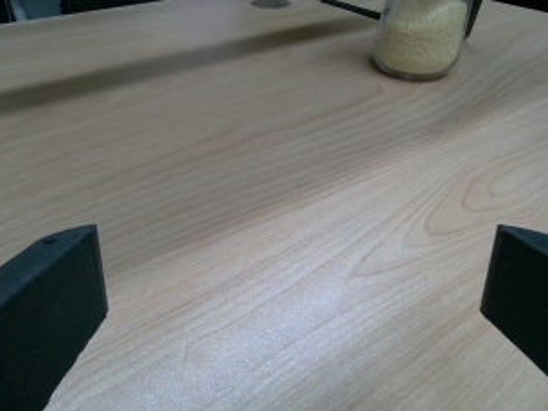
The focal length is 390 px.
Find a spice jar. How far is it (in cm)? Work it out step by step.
Location: (421, 27)
Edge pixels: (377, 28), (460, 44)
Size in the image = sqrt((460 - 377)**2 + (44 - 28)**2) = 85 px
Physical size ~ 8.9 cm
Depth = focal length * physical size / size in the image = 390 * 8.9 / 85 = 40.8 cm
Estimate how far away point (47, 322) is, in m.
0.071
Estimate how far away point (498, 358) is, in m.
0.185
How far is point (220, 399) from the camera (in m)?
0.170
